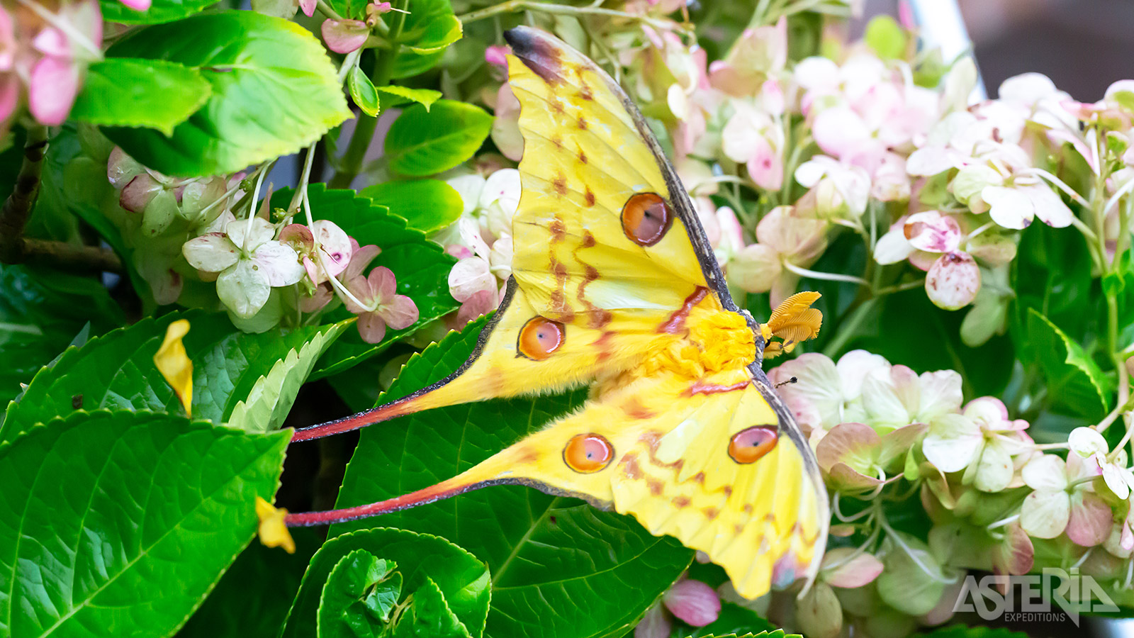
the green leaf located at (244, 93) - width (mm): 45
